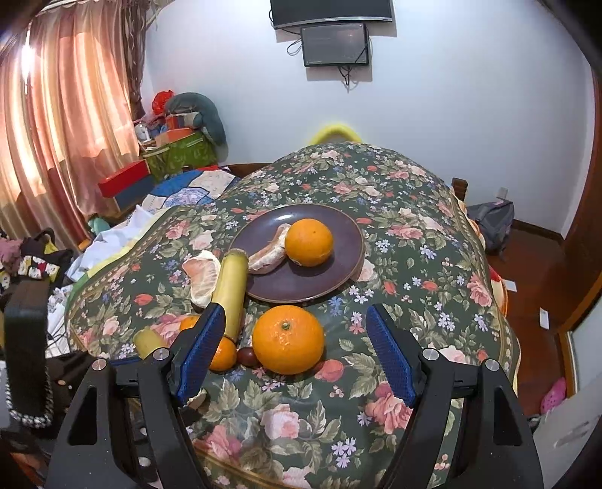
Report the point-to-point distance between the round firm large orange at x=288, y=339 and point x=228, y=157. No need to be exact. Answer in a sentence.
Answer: The distance is about 187cm.
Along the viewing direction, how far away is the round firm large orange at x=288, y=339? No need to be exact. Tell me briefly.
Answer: Estimated at 18cm.
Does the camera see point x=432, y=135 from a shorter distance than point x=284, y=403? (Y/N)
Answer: N.
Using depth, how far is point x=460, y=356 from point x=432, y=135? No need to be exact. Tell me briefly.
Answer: About 143cm apart.
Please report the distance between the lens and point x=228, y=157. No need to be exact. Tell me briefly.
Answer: Looks like 177cm.
